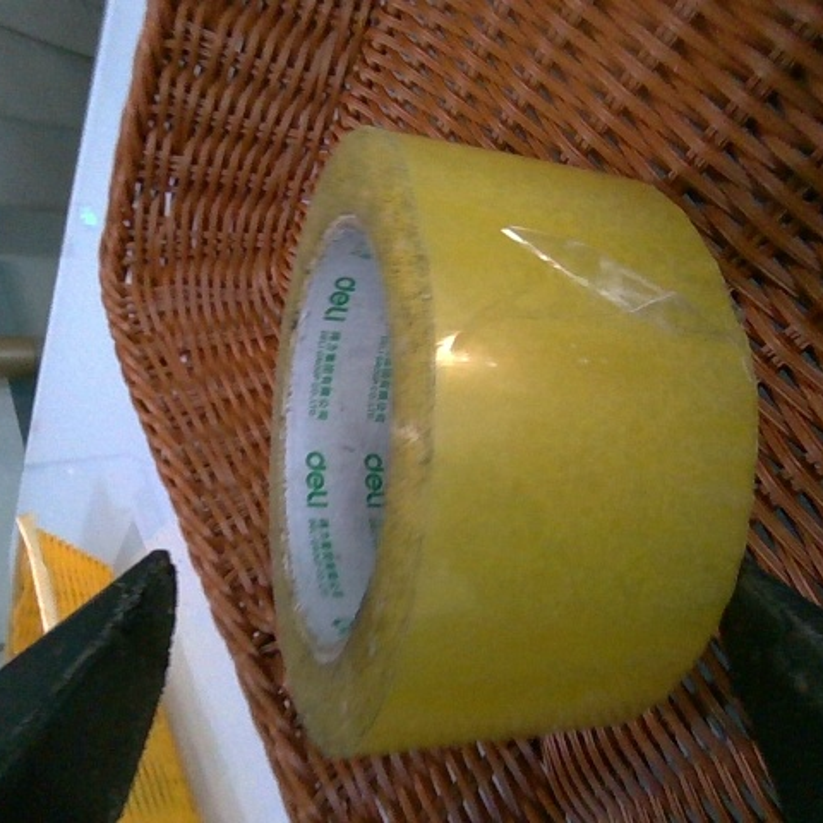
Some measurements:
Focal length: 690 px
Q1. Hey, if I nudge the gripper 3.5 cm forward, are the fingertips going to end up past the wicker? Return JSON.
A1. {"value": false}

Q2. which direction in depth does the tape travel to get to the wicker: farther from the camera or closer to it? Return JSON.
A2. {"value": "farther"}

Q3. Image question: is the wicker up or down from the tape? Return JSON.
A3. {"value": "up"}

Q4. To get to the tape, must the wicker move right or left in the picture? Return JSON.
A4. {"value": "left"}

